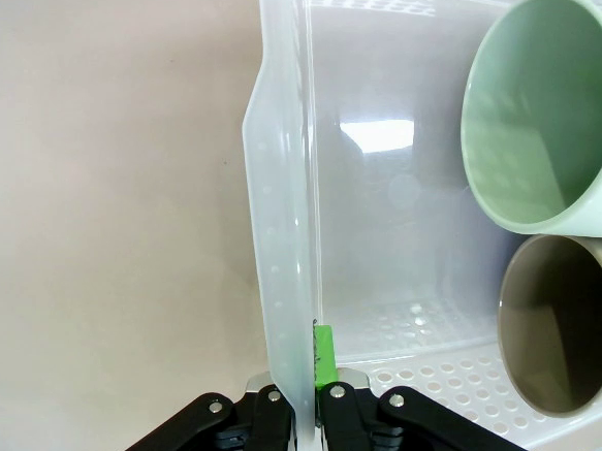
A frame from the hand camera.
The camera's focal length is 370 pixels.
the surface at (232, 257) depth value:
18.5 centimeters.
viewer distance to the surface at (92, 182):
17.0 centimeters.
measured distance the surface at (92, 182) to the surface at (526, 143):
21.5 centimeters.
depth of the surface at (215, 184):
17.1 centimeters.
the surface at (378, 33) camera distance:
14.7 centimeters.
the surface at (40, 397) distance from viewpoint:
22.8 centimeters.
spatial distance the surface at (232, 257) to the surface at (40, 397):
22.0 centimeters.
the surface at (352, 79) to the surface at (378, 33) straight line:
2.5 centimeters.
